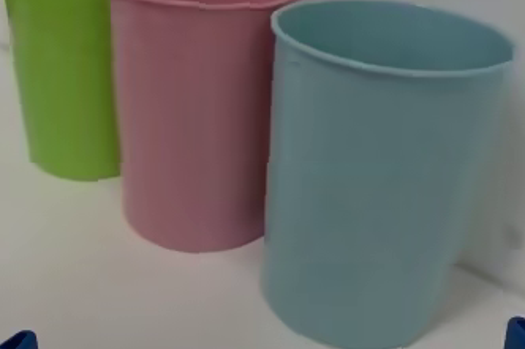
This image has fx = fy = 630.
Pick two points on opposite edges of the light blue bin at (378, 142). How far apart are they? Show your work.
True size ≈ 14.0 cm
Edges: (270, 171), (475, 179)
Size in the image = sqrt((475 - 270)^2 + (179 - 171)^2) = 205 px
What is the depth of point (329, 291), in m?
0.443
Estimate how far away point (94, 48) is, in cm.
56.8
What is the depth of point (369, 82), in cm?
35.5
